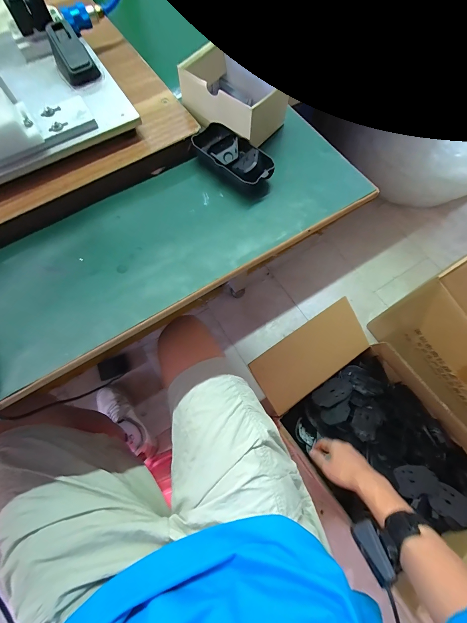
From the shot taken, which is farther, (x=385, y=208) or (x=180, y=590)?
(x=385, y=208)

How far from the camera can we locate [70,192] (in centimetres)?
33.9

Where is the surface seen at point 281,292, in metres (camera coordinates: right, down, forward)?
(0.197, -0.076, 1.137)

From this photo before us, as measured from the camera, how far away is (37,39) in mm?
379

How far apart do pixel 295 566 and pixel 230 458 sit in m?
0.13

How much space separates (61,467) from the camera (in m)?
0.45

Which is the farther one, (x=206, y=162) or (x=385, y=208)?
(x=385, y=208)

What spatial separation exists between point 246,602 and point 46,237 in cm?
47.0

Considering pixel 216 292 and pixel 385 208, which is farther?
pixel 385 208

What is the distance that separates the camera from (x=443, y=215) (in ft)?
4.18

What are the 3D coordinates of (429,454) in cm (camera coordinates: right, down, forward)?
(50.5, 36.8, 71.8)

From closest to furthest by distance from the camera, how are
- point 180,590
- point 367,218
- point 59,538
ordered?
point 180,590 → point 59,538 → point 367,218

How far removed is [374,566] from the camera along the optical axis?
37.6 cm

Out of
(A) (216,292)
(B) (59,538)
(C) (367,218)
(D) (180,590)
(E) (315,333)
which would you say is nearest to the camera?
(D) (180,590)

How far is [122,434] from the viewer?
0.76 meters

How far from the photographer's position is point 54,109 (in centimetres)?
33.3

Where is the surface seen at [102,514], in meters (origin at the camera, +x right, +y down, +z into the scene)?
(-0.177, 0.273, 0.376)

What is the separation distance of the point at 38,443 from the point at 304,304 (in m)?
0.92

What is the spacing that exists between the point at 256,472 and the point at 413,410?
0.60 metres

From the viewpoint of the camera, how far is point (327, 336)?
2.562 ft

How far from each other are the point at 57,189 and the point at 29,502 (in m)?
0.41

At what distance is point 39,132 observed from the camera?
316 mm

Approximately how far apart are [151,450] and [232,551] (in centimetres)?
63.5
